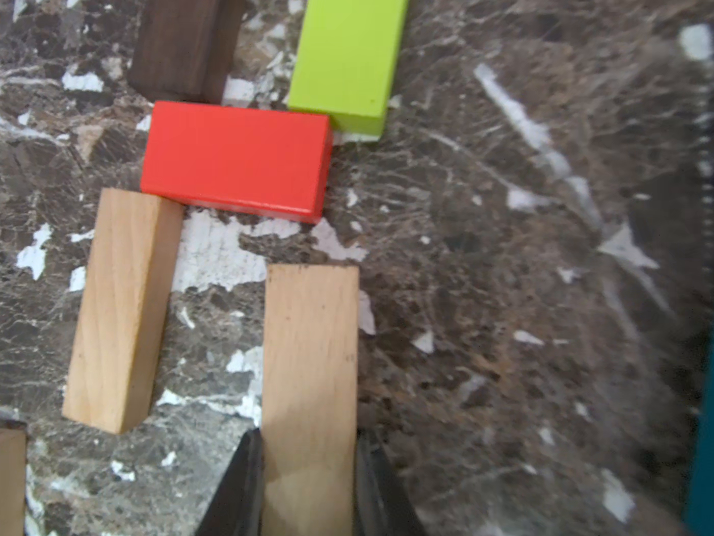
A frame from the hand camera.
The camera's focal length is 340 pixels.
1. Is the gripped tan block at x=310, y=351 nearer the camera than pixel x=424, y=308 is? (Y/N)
Y
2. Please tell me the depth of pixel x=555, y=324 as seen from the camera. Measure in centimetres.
11.2
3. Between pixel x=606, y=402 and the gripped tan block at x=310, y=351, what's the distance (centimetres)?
8.6
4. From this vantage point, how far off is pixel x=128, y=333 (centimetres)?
10.4
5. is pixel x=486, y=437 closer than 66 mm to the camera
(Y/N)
N
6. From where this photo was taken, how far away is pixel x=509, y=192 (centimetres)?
11.4
